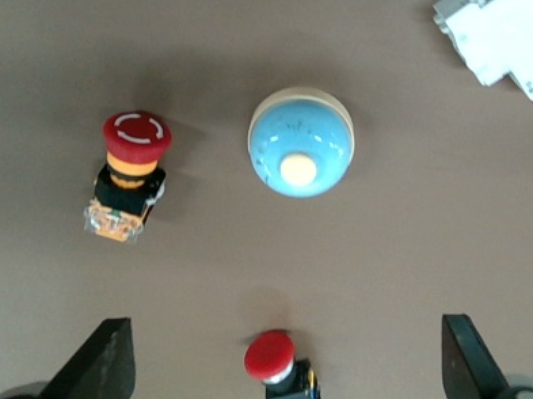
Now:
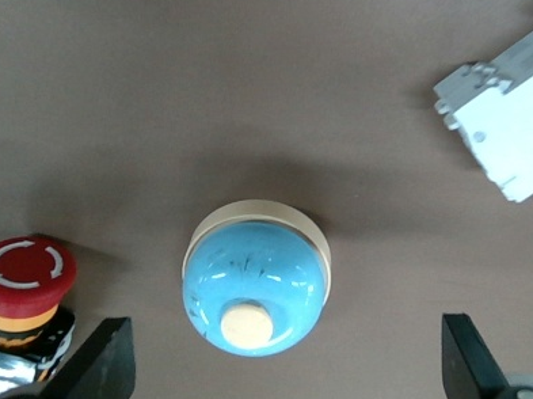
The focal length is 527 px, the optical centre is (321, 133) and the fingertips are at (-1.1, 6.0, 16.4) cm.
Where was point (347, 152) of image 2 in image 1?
[369, 53]
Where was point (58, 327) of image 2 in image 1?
[156, 179]
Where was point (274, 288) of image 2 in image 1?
[317, 145]
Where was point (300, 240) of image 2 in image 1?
[334, 114]
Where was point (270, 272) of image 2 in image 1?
[314, 133]
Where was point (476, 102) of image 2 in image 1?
[461, 13]
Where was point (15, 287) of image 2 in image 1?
[132, 141]
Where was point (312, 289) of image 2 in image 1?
[342, 151]
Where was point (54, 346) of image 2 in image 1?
[154, 191]
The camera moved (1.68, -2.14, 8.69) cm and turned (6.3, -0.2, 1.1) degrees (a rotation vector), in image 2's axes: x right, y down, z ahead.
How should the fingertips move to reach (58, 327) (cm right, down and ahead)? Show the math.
Same point in image 1: (156, 179)
Lens distortion: small
Corrected for the turn = (156, 179) rotated by (-6.3, 0.2, -1.1) degrees = (157, 241)
Shift in x = 157 − 58 = 99 px
Pixels from centre = 157 − 321 = -164 px
Depth = (focal length × move right − pixels from centre × move ahead) / shift = (527 × 1.68 − (-164) × 8.69) / 99 = (885.36 − (-1425.16)) / 99 = 2310.52 / 99 = 23.3 cm
Right of the camera = (x − centre x) × depth / focal length = (58 − 321) × 23.3 / 527 = -11.6 cm
Down from the camera = (y − centre y) × depth / focal length = (327 − 133) × 23.3 / 527 = 8.6 cm
From the fingertips = (right, down, depth) − fingertips = (-11.6, 8.6, 23.3) − (-1.1, 6.0, 16.4) = (-10.5, 2.6, 6.9) cm
Between the fingers? no
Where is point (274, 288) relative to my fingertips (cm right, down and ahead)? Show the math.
Same point in image 1: (317, 145)
Lens distortion: small
Corrected for the turn = (317, 145) rotated by (-6.3, 0.2, -1.1) degrees = (320, 203)
Shift in y = 203 − 288 = -85 px
Pixels from centre = 203 − 133 = 70 px
Depth = (focal length × move down − pixels from centre × move ahead) / shift = (527 × (-2.14) − 70 × 8.69) / (-85) = (-1127.78 − 608.3) / (-85) = -1736.08 / (-85) = 20.4 cm
Right of the camera = (x − centre x) × depth / focal length = (274 − 321) × 20.4 / 527 = -1.8 cm
Down from the camera = (y − centre y) × depth / focal length = (288 − 133) × 20.4 / 527 = 6.0 cm
From the fingertips = (right, down, depth) − fingertips = (-1.8, 6.0, 20.4) − (-1.1, 6.0, 16.4) = (-0.7, 0.0, 4.0) cm
Between the fingers? no
